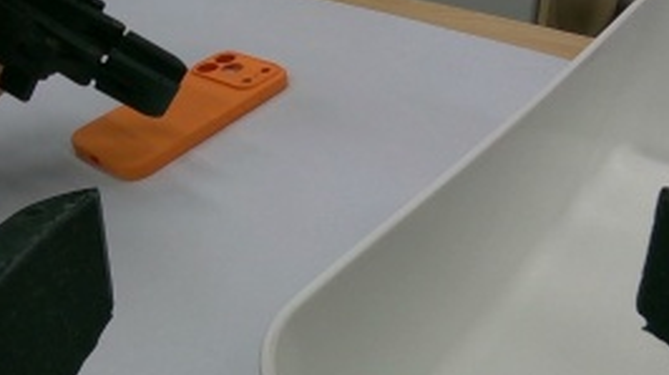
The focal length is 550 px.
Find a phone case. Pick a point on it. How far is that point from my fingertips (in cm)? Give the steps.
Where the fingertips would meet: at (366, 212), depth: about 11.2 cm
Phone case: at (194, 106), depth: about 37.7 cm
Forward = object depth - fingertip depth = 37.7 - 11.2 = 26.5 cm
Right of the fingertips: about -9.7 cm
Down from the fingertips: about -5.3 cm
Straight-line distance = sqrt(forward^2 + right^2 + down^2) = sqrt(26.5^2 + (-9.7)^2 + (-5.3)^2) = 28.7 cm
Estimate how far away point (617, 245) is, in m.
0.253
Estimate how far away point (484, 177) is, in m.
0.178
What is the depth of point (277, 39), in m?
0.489
